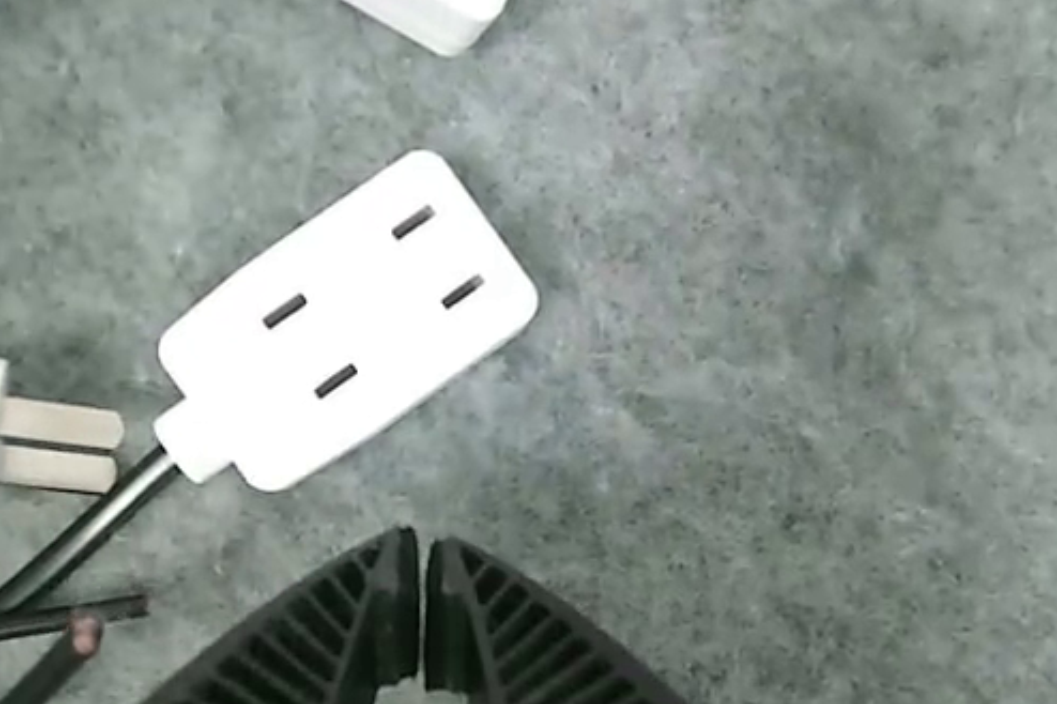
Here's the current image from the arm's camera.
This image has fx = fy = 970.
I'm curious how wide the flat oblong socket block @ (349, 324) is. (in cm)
Approximately 3.1 cm.

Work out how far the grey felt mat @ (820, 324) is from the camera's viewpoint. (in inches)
Approximately 6.6 in.

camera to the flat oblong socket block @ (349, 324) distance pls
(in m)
Approximately 0.140 m.

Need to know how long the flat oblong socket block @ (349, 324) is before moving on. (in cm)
Approximately 5.8 cm.

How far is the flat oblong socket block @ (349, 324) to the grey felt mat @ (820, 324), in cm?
Approximately 8.3 cm.

